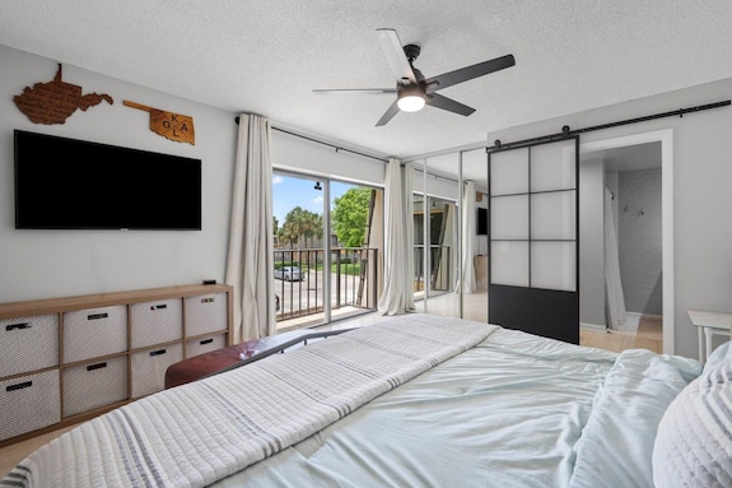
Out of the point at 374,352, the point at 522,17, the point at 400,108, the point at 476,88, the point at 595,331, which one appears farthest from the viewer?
the point at 595,331

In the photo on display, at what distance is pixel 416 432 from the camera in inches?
37.0

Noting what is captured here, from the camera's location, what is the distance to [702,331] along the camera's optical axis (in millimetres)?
2465

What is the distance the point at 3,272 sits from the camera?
90.0 inches

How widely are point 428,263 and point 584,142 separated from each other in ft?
9.06

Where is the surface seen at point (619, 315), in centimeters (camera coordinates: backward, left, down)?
(-412, -331, 93)

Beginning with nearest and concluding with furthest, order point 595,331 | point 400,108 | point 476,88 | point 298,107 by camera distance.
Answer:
point 400,108 < point 476,88 < point 298,107 < point 595,331

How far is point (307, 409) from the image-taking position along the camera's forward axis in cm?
103

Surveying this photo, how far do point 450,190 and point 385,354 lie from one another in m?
5.23

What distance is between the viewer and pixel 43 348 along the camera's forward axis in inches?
83.4

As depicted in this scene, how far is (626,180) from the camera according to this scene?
4668 millimetres

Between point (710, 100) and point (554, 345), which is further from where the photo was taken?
point (710, 100)

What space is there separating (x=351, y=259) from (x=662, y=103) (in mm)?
4031

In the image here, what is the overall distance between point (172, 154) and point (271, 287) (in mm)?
1555

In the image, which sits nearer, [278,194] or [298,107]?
[298,107]

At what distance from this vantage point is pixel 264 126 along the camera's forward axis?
11.3 ft

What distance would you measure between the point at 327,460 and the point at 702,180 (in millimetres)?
3573

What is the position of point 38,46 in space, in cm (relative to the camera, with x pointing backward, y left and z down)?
(-225, 216, -131)

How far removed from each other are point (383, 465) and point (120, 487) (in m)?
0.56

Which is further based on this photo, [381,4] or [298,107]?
[298,107]

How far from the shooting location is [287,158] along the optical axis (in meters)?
3.84

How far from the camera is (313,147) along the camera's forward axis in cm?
412

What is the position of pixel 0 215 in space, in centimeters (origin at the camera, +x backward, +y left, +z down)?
(-227, 238, -19)
